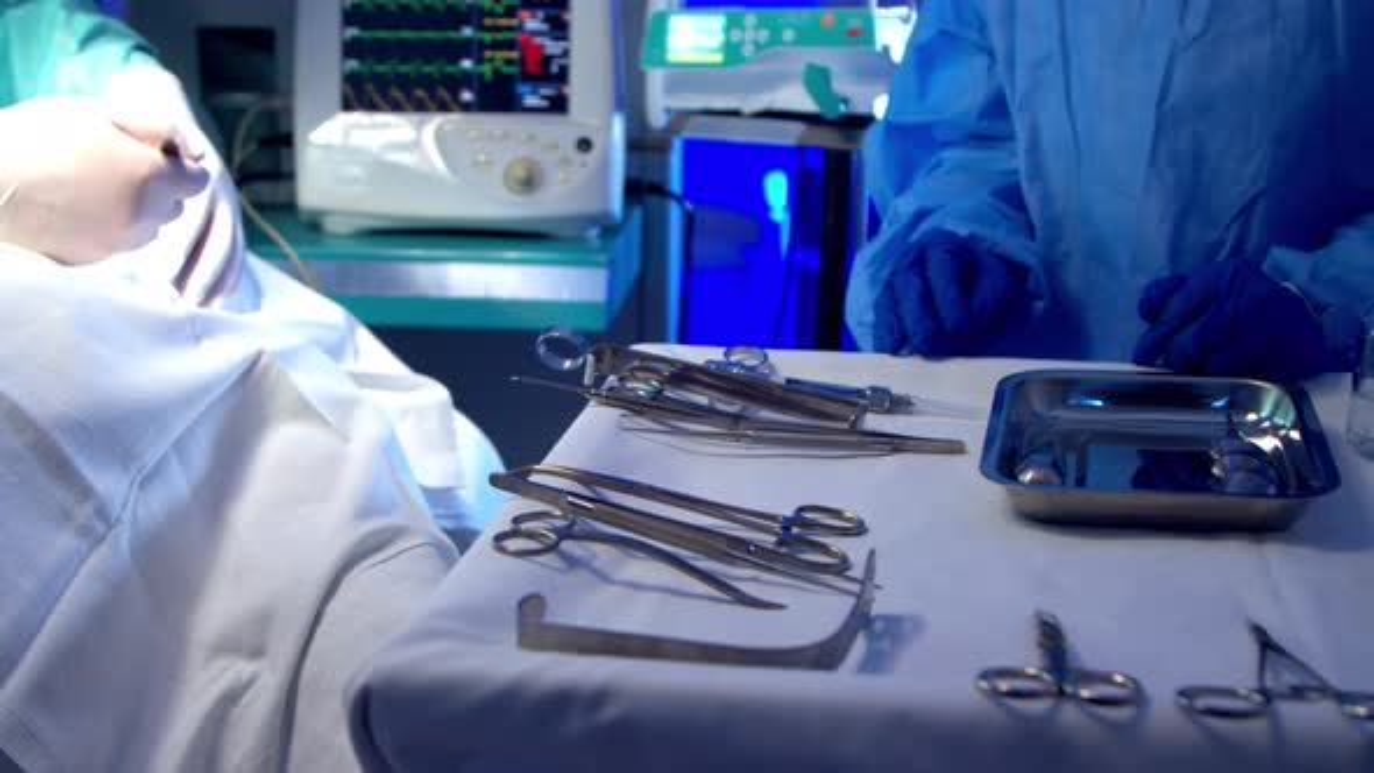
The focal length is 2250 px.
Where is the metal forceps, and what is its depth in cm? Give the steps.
Location: (690, 536)
Endpoints: (494, 480), (858, 583)
Span in pixels = √((858 - 494)² + (583 - 480)²) = 378 px
True span ≈ 19.3 cm
Distance from the camera = focal length · true span / span in pixels = 2250 · 19.3 / 378 = 114.9 cm
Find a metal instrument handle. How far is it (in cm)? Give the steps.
Location: (697, 648)
Endpoints: (515, 639), (865, 625)
Span in pixels = √((865 - 515)² + (639 - 625)²) = 350 px
True span ≈ 16.0 cm
Distance from the camera = focal length · true span / span in pixels = 2250 · 16.0 / 350 = 102.9 cm
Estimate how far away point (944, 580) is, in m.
1.121
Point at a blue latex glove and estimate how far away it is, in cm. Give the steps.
Location: (1233, 327)
Endpoints: (1139, 310), (1337, 357)
Span in pixels = √((1337 - 1139)² + (357 - 310)²) = 204 px
True span ≈ 12.9 cm
Distance from the camera = focal length · true span / span in pixels = 2250 · 12.9 / 204 = 142.3 cm
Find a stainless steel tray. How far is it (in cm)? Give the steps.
Location: (1153, 450)
Endpoints: (986, 441), (1335, 464)
Span in pixels = √((1335 - 986)² + (464 - 441)²) = 350 px
True span ≈ 19.8 cm
Distance from the camera = focal length · true span / span in pixels = 2250 · 19.8 / 350 = 127.3 cm
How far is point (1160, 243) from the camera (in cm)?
179.3
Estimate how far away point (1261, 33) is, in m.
1.735
